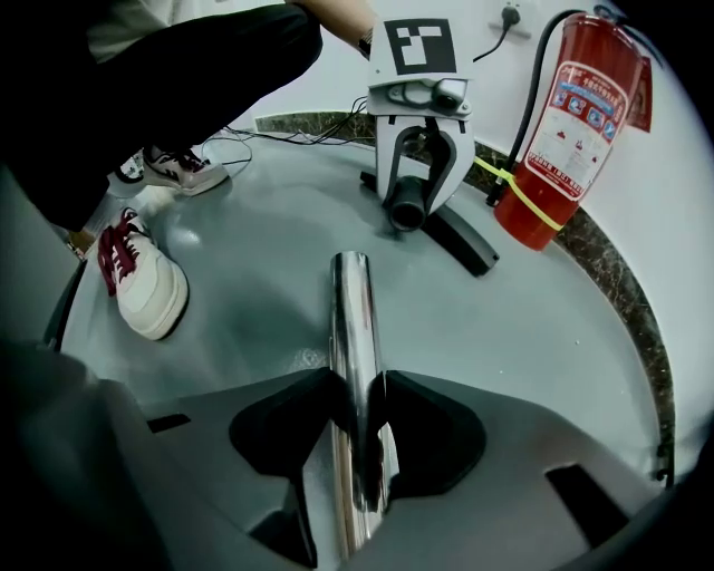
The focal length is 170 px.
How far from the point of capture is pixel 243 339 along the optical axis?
145 mm

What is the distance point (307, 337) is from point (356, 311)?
2.75 inches

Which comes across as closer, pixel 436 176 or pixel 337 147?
pixel 436 176

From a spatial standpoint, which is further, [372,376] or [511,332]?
[511,332]

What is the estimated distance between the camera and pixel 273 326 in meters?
0.154

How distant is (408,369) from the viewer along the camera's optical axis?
0.451ft

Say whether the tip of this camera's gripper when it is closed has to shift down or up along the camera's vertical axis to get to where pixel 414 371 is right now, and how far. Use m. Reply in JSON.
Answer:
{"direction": "down", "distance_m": 0.022}

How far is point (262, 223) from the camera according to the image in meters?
0.232

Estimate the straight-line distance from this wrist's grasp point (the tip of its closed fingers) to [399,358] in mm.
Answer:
58

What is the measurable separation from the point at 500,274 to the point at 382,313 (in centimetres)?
18.2

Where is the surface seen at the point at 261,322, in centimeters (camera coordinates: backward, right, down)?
(-15.5, -9.8, 3.6)

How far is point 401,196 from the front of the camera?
0.168m

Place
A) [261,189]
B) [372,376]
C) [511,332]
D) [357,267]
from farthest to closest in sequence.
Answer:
[261,189]
[511,332]
[357,267]
[372,376]

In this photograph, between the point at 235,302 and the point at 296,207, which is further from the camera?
the point at 296,207

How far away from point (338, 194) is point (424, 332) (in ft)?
0.845

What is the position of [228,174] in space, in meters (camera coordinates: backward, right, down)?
(-0.331, -0.346, -0.301)

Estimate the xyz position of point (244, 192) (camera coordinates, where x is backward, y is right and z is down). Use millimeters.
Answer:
(-287, -239, -201)

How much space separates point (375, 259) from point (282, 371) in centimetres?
15.4

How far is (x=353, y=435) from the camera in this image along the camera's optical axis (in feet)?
0.244

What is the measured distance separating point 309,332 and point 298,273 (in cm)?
7.1

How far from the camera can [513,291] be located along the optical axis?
0.591 ft

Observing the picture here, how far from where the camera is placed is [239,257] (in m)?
0.198

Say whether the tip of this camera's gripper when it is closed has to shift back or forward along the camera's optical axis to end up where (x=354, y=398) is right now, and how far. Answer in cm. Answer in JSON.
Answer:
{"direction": "back", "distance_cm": 2.1}

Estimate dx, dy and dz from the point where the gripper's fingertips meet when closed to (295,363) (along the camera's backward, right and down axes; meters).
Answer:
(-0.030, -0.049, 0.014)

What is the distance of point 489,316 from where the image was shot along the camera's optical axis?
0.535ft

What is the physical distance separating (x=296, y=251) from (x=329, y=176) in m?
0.215

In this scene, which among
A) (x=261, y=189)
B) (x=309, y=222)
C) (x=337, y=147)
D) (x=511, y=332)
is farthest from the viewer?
(x=337, y=147)
